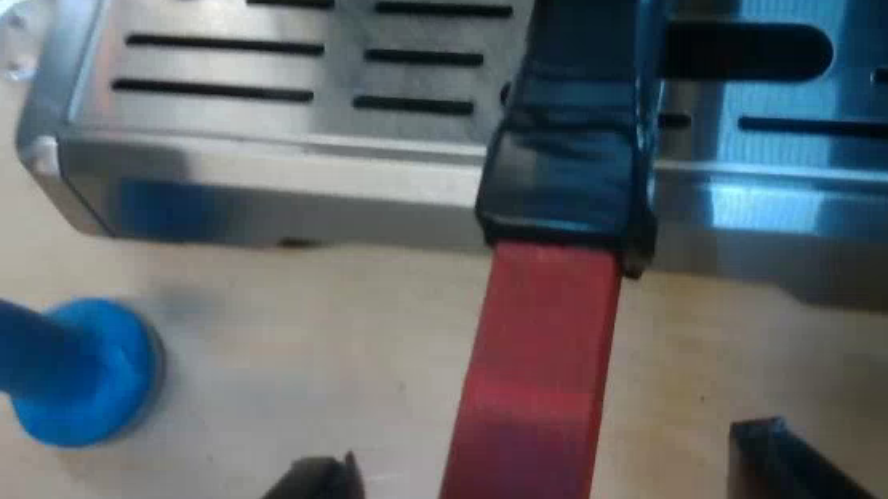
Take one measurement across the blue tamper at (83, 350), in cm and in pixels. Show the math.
Real size: about 4.8 cm
Edge pixels: (83, 299), (83, 445)
Size in the image = 445 - 299 = 146 px
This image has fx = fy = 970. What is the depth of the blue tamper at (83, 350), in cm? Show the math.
Distance from the camera = focal length * real size / size in the image = 970 * 4.8 / 146 = 31.9 cm
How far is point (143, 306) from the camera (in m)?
0.341
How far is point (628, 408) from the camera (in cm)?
30.1
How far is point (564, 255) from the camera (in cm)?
14.9
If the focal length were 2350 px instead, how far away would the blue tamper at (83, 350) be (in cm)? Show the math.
Distance from the camera = focal length * real size / size in the image = 2350 * 4.8 / 146 = 77.3 cm
